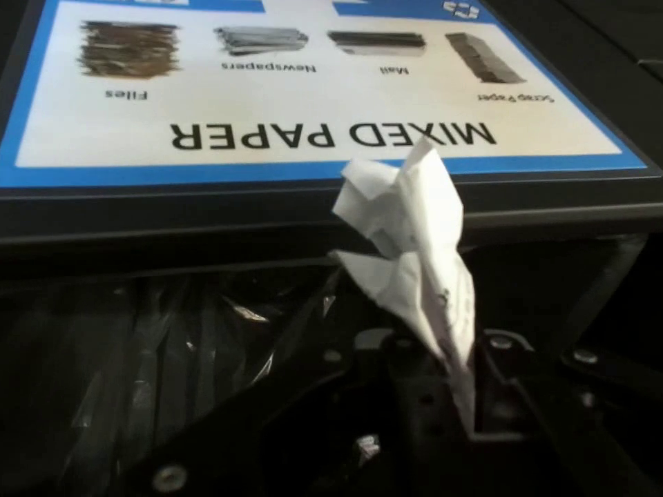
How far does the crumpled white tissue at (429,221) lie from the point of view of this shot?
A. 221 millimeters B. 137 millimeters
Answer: B. 137 millimeters
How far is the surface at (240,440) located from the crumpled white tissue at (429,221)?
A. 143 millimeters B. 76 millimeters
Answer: B. 76 millimeters
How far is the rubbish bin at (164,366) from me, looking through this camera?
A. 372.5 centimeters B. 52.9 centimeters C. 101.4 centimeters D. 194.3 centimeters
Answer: B. 52.9 centimeters
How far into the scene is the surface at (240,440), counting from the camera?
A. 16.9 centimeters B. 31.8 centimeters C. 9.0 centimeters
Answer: C. 9.0 centimeters
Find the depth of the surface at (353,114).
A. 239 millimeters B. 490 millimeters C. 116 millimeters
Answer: A. 239 millimeters
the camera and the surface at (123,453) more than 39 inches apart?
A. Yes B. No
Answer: B. No
